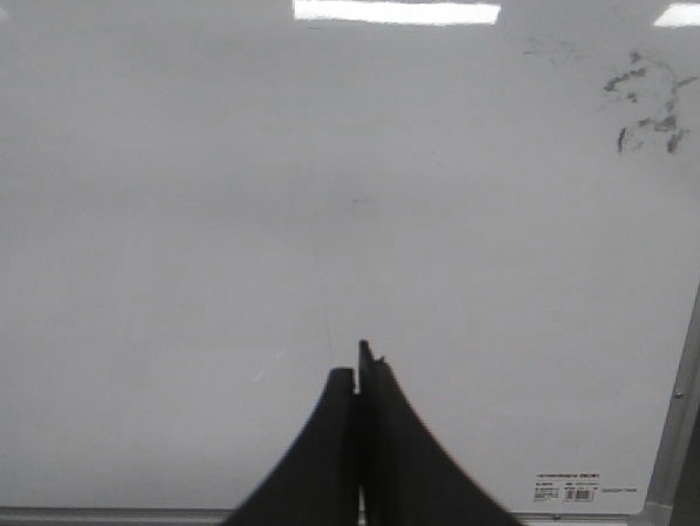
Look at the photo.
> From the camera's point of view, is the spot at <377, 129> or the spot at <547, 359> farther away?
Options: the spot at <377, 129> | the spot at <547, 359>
the spot at <547, 359>
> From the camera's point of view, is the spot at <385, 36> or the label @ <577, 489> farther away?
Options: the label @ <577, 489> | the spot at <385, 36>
the label @ <577, 489>
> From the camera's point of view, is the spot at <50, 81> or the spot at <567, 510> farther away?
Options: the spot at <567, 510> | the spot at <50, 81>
the spot at <567, 510>
